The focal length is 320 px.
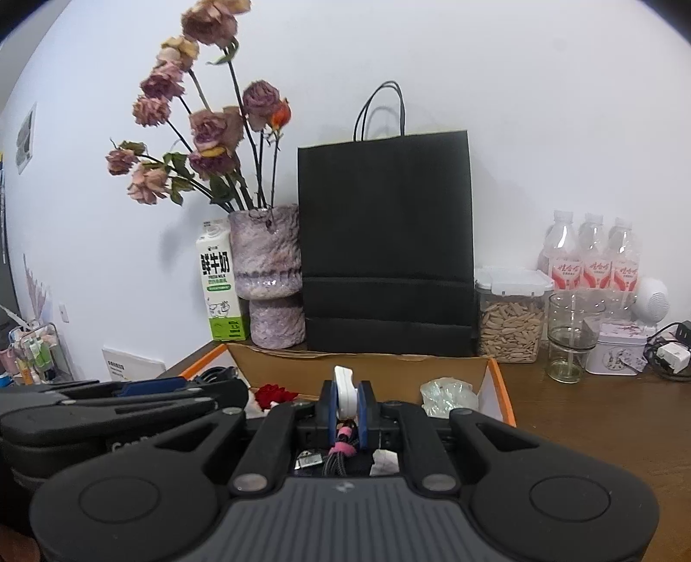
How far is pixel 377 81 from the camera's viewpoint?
447mm

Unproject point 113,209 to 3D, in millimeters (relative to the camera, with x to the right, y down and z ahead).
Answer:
(-705, -313, 748)

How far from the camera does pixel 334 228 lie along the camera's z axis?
1.487 feet

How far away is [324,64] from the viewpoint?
0.459m

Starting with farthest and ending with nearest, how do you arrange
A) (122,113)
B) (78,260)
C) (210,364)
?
1. (78,260)
2. (122,113)
3. (210,364)

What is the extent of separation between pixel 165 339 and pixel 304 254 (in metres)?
0.601

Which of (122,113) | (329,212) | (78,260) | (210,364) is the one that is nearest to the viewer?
(210,364)

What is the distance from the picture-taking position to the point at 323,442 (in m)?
0.088

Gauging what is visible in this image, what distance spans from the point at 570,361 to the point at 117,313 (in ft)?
3.941

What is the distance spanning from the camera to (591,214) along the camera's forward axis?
0.385 meters

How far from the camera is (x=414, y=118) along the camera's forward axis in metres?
0.455

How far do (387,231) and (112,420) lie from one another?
402 millimetres

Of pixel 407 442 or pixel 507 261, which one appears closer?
pixel 407 442

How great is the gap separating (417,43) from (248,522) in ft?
2.049

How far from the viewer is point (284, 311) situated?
0.538 metres

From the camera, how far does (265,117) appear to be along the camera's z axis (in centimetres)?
36.4

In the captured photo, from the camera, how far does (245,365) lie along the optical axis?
406mm

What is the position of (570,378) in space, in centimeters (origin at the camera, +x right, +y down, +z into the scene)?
(31.1, 9.1, 35.9)

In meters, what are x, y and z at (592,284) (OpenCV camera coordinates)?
(0.388, -0.044, 0.396)

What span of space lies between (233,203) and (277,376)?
324 millimetres

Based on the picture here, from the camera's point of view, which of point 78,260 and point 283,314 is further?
point 78,260

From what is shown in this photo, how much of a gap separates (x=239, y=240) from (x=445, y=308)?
13.19 inches
